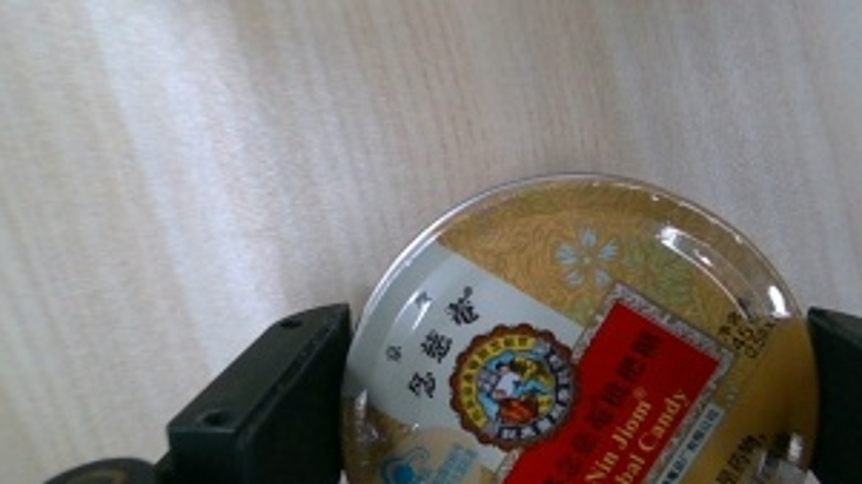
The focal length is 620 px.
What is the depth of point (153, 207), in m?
0.104
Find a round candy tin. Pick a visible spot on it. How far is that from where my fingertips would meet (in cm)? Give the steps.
Where the fingertips would meet: at (560, 331), depth ~ 11.2 cm
Round candy tin: at (582, 376), depth ~ 7.5 cm
Forward = object depth - fingertip depth = 7.5 - 11.2 = -3.7 cm
Right of the fingertips ~ 0.0 cm
Down from the fingertips ~ 0.3 cm
Total distance = sqrt(forward**2 + right**2 + down**2) = sqrt((-3.7)**2 + 0.0**2 + 0.3**2) = 3.7 cm
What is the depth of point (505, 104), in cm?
10.6
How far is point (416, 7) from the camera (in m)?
0.102
